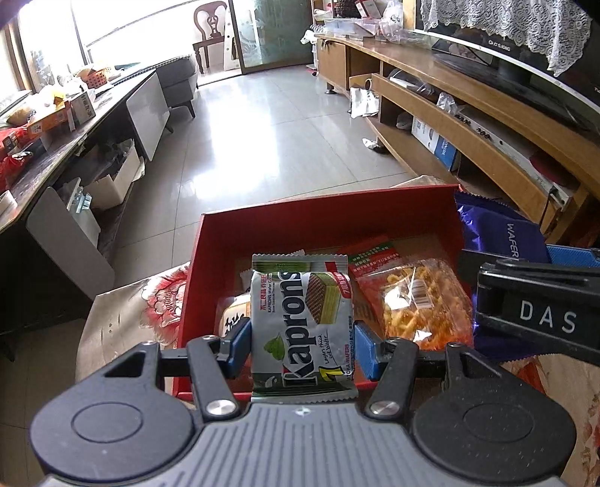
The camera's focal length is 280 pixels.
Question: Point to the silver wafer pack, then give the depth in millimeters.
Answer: (302, 322), 138 mm

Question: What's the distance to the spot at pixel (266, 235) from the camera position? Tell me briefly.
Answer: 283 mm from the camera.

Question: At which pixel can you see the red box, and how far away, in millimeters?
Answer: (330, 221), 279 mm

